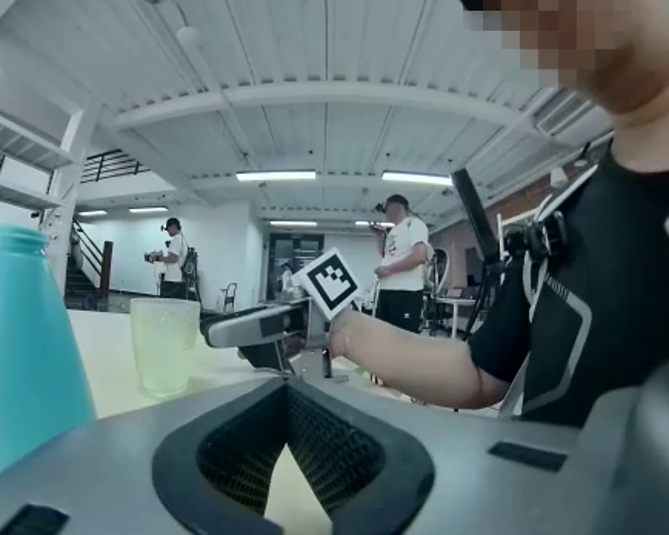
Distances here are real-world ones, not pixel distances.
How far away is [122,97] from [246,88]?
5.098 feet

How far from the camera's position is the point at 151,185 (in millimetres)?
3602

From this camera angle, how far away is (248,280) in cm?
456.3

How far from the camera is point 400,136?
2.975 m

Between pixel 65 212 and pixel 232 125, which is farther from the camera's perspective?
pixel 232 125

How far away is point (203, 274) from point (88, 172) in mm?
3985

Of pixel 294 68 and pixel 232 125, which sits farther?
pixel 232 125

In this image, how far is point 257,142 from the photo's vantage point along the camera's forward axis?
9.878 feet

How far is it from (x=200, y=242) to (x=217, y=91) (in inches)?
132.24

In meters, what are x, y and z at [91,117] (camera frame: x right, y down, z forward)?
(-2.619, -1.780, 1.426)

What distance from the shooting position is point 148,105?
1850 millimetres

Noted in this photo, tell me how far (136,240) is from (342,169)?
15.139ft

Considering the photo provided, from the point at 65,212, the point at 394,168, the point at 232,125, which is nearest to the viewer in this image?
the point at 65,212

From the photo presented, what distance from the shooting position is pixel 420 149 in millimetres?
3270

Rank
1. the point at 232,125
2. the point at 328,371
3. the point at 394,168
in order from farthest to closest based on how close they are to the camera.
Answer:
the point at 394,168 → the point at 232,125 → the point at 328,371

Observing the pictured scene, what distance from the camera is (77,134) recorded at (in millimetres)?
1311

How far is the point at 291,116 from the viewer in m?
2.539

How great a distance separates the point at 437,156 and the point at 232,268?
426.7 centimetres

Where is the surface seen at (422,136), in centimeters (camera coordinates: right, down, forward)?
(125.2, -175.8, 294.6)

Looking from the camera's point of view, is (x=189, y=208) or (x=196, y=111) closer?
(x=196, y=111)

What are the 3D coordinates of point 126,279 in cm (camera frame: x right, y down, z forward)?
(-453.8, 26.4, 382.8)

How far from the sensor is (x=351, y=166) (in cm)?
384.8

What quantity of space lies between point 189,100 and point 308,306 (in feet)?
9.589
